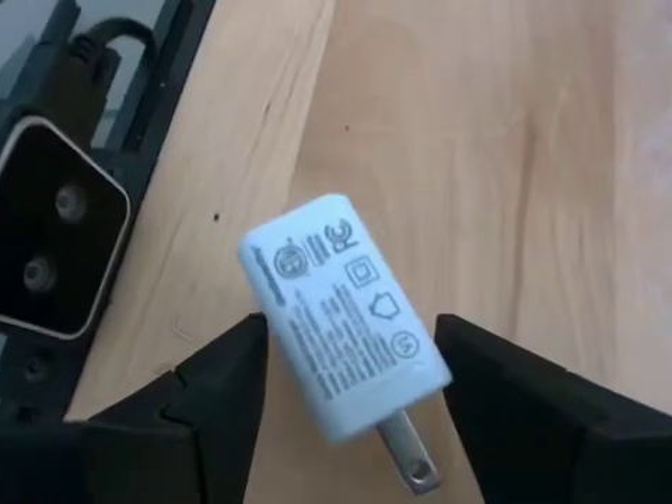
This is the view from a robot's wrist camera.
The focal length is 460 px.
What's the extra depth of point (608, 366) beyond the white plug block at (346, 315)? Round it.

3 cm.

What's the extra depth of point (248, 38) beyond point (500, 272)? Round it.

3 cm.

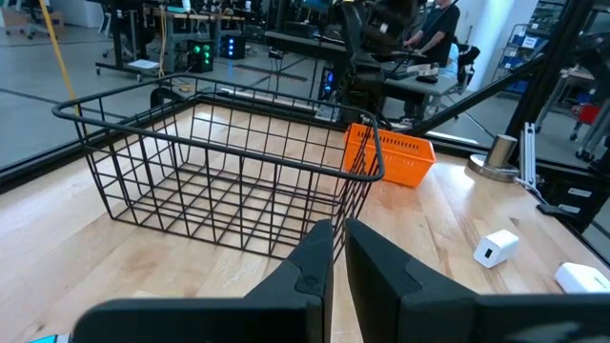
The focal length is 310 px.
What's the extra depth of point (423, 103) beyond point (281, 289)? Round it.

109 cm.

